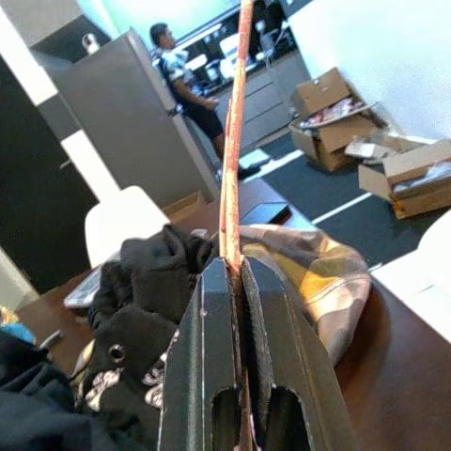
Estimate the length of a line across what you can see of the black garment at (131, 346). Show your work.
Real span ≈ 17.0 cm
Endpoints: (107, 423), (171, 226)
Apparent span = √((171 - 107)² + (423 - 226)²) = 207 px
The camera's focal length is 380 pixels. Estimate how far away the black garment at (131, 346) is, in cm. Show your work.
Depth = focal length × real span / apparent span = 380 × 17.0 / 207 = 31.2 cm
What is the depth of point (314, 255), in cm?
37.9
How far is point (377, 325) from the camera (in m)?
0.301
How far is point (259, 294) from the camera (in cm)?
8.3
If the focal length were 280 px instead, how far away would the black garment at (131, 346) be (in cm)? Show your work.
Depth = focal length × real span / apparent span = 280 × 17.0 / 207 = 23.0 cm
